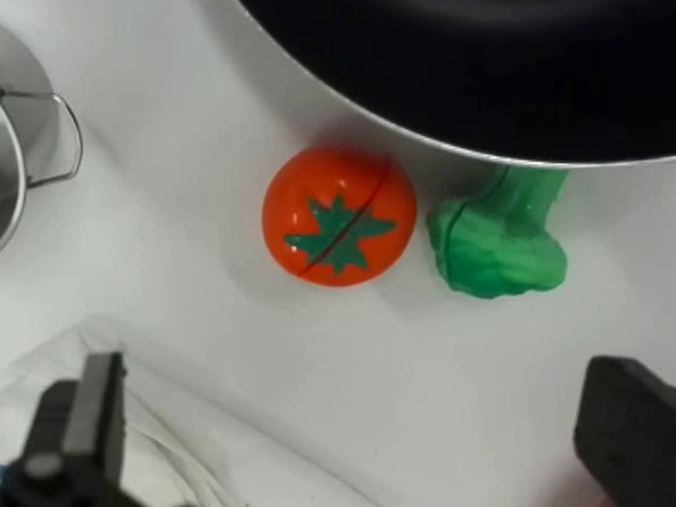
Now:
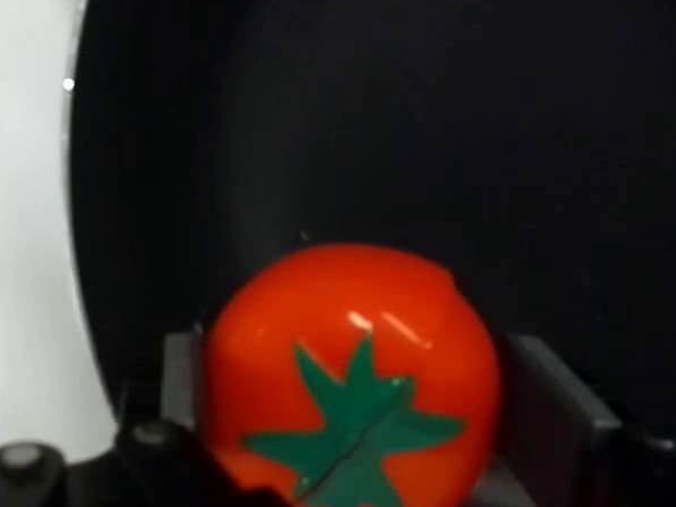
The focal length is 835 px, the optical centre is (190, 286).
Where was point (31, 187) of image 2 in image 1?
out of view
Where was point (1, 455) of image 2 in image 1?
on the gripper
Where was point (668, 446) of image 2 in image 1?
on the gripper
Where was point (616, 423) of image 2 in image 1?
on the gripper
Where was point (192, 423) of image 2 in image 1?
on the gripper
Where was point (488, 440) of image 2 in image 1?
on the gripper
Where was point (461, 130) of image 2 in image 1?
out of view
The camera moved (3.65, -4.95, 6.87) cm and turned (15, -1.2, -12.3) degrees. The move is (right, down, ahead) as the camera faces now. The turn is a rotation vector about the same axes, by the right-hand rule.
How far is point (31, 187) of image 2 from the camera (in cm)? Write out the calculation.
In image 1: out of view, so can't triangulate
Depth ≈ 27.3 cm
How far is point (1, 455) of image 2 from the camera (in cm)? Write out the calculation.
In image 1: it moves with the camera, so can't triangulate
Depth ≈ 11.5 cm
